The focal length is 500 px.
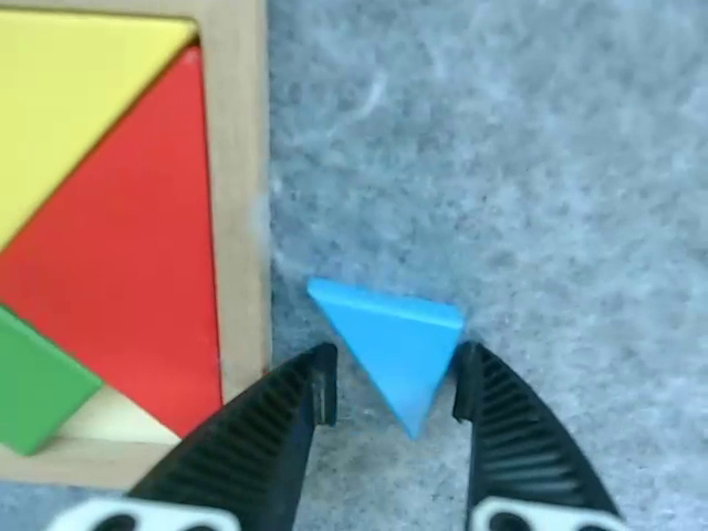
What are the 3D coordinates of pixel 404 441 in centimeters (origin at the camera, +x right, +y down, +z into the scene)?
(1.0, 4.5, 12.7)

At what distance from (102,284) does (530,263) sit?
0.286ft

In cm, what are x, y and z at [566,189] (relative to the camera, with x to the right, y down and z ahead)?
(3.9, -1.5, 9.8)

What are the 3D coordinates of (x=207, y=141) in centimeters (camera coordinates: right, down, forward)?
(-2.8, -2.2, 8.8)

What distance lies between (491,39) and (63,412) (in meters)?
0.119

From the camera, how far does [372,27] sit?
0.087 m

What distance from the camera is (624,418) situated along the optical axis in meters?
0.122

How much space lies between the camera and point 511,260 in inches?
4.13

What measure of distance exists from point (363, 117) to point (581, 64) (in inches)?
1.56

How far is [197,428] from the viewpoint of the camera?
0.091 m

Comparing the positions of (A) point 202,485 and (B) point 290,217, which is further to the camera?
(B) point 290,217

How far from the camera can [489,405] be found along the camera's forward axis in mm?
96

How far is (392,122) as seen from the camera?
0.094 meters

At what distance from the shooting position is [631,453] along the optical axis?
12.7 centimetres

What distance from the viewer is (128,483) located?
124 mm

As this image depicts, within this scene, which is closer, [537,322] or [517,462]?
[517,462]

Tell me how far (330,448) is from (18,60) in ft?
0.344

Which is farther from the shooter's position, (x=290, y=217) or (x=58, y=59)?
(x=290, y=217)

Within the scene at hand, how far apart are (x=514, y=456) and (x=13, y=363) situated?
0.342 ft

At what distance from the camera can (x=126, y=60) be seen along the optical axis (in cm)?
8.2

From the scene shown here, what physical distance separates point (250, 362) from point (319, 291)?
0.021 metres
